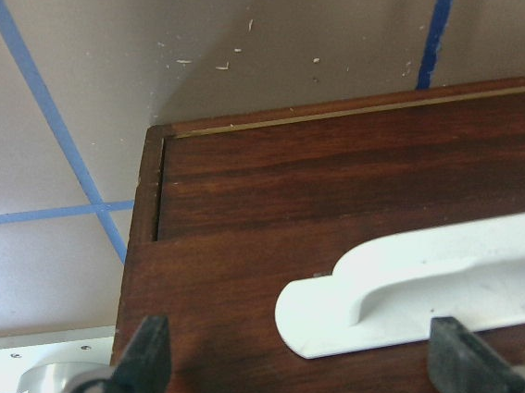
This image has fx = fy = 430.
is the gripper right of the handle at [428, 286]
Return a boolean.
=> false
